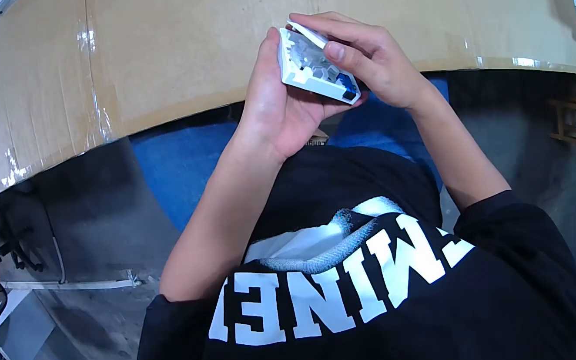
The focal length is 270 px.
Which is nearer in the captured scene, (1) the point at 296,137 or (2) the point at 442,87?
(1) the point at 296,137

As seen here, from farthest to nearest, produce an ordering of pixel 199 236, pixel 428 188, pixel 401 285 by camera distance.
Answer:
1. pixel 428 188
2. pixel 199 236
3. pixel 401 285

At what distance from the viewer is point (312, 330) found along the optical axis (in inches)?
9.31

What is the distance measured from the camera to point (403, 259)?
0.24 m

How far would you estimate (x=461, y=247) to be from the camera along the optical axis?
22.6cm

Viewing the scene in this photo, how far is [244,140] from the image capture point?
0.25 m

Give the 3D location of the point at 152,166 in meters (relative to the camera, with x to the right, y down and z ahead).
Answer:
(-0.225, -0.022, 0.408)

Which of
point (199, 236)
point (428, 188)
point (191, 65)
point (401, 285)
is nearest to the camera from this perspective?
point (401, 285)

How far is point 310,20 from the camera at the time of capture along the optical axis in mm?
244

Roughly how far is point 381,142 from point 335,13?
208 mm

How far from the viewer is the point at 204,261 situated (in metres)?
0.29

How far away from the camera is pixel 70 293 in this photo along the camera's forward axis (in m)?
1.27

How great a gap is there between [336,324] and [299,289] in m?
0.06

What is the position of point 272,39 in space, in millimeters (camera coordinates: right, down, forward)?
(-17, -149, 257)

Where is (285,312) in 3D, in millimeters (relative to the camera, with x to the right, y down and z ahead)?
(-3, 140, 260)

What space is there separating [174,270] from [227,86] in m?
0.25

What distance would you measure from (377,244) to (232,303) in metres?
0.17

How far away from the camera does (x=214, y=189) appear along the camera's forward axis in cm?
27.1

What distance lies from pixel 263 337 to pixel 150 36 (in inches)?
15.91

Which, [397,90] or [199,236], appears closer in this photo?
[397,90]

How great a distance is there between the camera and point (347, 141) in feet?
1.42

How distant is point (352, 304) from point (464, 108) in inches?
52.29

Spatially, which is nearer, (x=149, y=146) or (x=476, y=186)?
(x=476, y=186)
